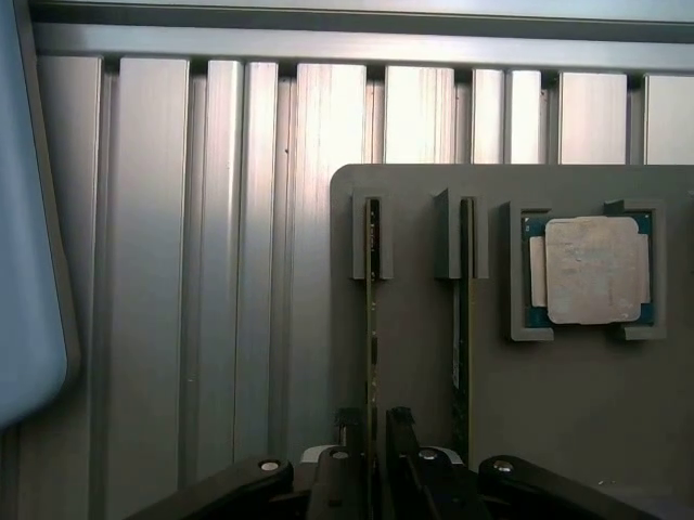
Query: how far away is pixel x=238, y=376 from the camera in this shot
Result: Looks like 0.189 m.
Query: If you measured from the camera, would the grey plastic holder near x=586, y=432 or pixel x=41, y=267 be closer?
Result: That's pixel x=41, y=267.
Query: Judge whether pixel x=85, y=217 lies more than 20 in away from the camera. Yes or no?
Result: No
